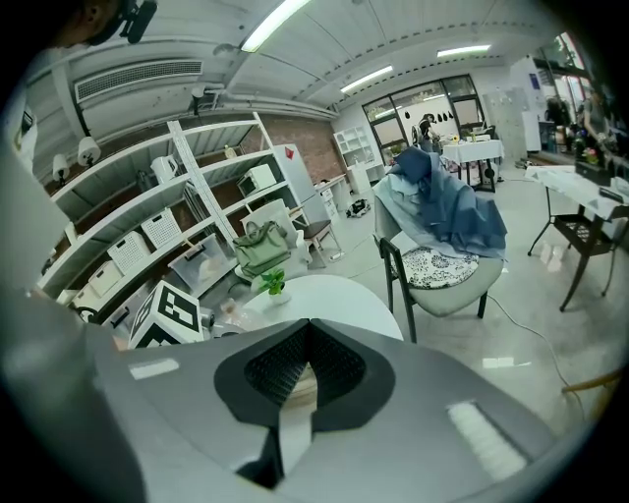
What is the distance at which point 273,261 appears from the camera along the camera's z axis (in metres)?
1.113

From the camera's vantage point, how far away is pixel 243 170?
1.715m

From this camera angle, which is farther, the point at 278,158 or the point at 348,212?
the point at 348,212

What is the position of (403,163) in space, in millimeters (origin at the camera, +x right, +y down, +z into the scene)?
(373, -345, 511)

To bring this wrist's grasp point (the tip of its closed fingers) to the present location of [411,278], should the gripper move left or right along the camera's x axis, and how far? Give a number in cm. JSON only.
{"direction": "right", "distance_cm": 37.0}

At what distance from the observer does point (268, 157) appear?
1.627m

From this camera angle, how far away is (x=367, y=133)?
3.479 metres

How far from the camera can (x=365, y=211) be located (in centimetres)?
243.2

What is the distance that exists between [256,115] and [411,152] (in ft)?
6.096

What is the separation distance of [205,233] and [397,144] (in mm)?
4987

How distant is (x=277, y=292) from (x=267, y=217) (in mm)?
1037

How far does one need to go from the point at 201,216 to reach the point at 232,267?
840 mm

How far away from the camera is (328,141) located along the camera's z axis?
3661 mm

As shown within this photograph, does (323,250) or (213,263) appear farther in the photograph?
(323,250)

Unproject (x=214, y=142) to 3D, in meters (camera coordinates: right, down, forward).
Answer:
(-1.158, -1.233, 1.352)

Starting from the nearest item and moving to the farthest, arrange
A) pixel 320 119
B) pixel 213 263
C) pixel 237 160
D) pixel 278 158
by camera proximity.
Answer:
pixel 213 263, pixel 237 160, pixel 278 158, pixel 320 119

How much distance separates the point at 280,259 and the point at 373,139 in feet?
14.616

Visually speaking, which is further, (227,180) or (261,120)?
(261,120)

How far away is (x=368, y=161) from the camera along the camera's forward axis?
3.778 metres

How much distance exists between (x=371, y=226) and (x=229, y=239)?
1735mm

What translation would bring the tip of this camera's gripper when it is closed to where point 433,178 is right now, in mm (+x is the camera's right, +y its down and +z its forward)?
(464, -313, 334)

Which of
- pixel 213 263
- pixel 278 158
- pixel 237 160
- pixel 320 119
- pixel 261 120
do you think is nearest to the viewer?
pixel 213 263

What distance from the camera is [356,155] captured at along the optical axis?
12.409 ft

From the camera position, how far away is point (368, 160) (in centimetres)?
377.4

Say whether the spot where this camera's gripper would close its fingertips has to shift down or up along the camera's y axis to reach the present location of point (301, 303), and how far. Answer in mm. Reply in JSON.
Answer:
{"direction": "down", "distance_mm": 88}

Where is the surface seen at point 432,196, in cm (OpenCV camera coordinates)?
(47.6, -20.0, 48.0)

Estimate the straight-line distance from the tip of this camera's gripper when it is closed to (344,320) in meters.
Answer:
0.194
